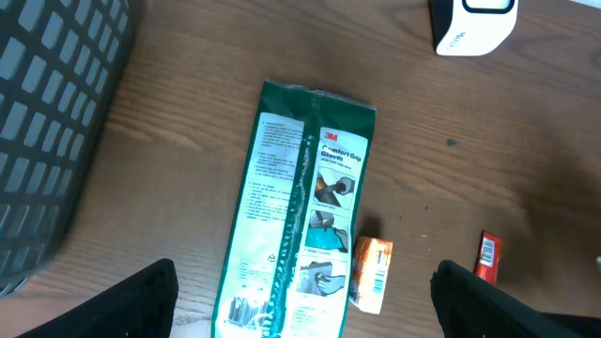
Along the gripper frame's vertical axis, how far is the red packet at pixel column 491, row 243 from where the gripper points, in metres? Down: 0.188 m
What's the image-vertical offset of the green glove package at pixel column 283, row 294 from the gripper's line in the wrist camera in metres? Down: 0.179 m
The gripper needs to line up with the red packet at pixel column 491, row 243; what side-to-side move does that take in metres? Right: 0.246 m
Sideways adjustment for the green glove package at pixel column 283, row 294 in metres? Left: 0.020 m
